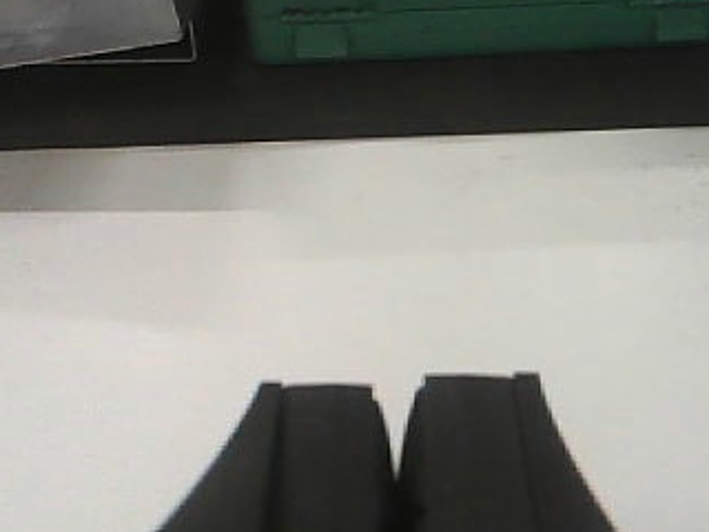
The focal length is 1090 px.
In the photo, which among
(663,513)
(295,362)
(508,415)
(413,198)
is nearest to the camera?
(508,415)

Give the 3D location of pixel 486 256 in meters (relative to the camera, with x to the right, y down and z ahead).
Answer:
(0.070, -0.005, 0.580)

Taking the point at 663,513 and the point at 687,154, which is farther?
the point at 687,154

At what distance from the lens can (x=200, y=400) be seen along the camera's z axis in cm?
48.3

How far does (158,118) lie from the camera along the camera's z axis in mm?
723

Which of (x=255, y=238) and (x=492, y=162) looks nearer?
(x=255, y=238)

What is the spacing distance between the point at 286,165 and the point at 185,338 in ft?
0.635

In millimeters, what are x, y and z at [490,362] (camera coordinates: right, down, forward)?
(62, 44, 499)

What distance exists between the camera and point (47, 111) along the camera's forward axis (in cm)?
73.0

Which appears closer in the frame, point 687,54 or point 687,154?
point 687,154

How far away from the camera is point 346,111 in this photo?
0.722 metres

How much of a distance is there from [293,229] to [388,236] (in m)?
0.054

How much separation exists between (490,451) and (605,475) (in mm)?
346

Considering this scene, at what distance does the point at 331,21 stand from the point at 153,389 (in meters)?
0.319

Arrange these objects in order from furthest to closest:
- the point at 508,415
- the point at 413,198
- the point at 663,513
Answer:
the point at 413,198 > the point at 663,513 > the point at 508,415

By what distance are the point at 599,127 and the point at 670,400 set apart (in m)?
0.290

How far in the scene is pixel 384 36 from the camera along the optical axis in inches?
28.46

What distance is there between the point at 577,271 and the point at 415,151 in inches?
6.78

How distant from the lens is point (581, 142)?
27.48 inches

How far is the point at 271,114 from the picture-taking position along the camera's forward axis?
72.2cm

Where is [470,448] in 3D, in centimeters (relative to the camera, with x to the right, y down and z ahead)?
(1.1, 1.7, 10.2)

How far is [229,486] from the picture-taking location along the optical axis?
99mm

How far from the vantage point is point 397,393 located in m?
0.484
